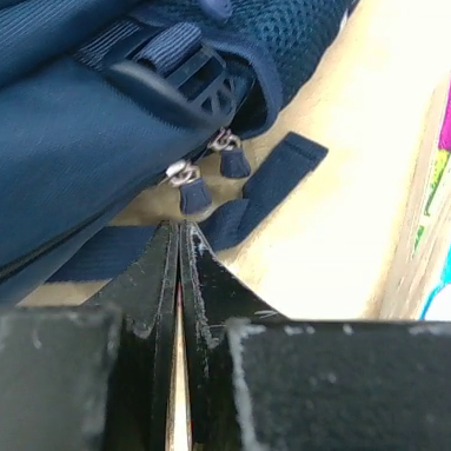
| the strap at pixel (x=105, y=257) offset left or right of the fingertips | 1.2 inches left. |
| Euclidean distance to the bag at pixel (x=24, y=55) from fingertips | 2.8 inches. |
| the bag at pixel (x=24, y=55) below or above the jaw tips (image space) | Above. |
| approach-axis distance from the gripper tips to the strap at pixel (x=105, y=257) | 0.6 inches. |
